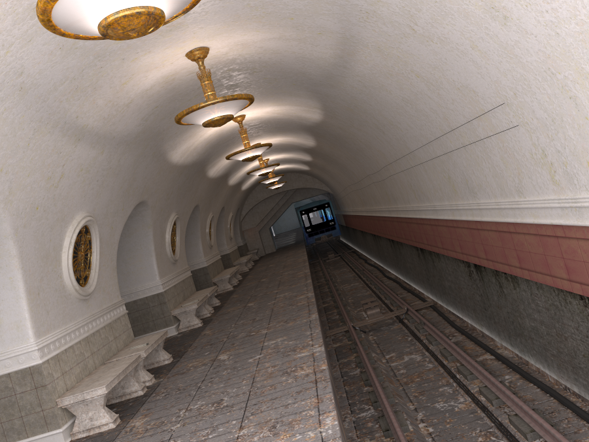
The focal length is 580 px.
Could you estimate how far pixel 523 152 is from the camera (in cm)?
551

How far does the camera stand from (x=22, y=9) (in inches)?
168

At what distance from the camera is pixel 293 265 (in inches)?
813

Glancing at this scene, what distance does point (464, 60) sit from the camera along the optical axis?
5.29 metres

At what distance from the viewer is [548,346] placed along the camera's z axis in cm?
692

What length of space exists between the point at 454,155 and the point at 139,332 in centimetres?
813

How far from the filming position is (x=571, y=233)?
5208 mm

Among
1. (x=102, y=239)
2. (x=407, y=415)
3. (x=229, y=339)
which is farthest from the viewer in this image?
(x=229, y=339)

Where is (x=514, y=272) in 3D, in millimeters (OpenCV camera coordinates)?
(2626, 613, 7011)

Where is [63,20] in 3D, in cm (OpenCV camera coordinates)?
(-133, -115, 328)

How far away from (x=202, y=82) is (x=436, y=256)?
6.51 metres

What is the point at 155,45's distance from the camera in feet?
20.6

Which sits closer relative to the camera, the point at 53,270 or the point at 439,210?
the point at 53,270

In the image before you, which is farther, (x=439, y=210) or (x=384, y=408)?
(x=439, y=210)

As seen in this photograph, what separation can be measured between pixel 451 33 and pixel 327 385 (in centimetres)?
356

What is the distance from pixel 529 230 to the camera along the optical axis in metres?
6.12

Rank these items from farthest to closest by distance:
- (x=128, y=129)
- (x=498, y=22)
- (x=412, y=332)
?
(x=412, y=332)
(x=128, y=129)
(x=498, y=22)

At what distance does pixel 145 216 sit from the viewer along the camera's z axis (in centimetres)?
1198

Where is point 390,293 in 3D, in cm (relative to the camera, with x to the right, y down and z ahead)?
(244, 185, 1484)

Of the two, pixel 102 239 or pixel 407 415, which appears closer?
pixel 407 415

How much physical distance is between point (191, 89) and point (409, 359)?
5657mm

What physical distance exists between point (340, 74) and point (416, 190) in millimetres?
3535

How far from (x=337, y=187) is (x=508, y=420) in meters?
20.5
